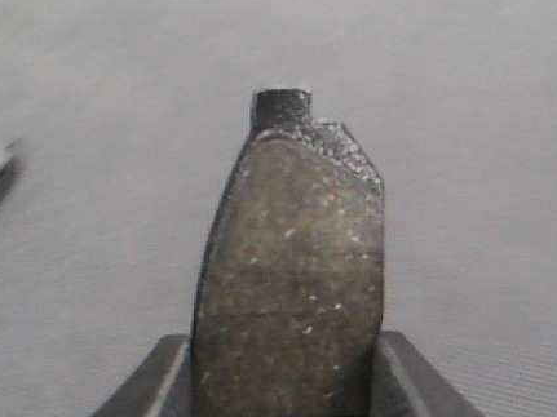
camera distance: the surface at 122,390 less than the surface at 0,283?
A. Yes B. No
A
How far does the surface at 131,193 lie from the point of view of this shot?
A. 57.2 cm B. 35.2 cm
B
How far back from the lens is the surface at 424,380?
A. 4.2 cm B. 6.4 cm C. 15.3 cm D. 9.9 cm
D
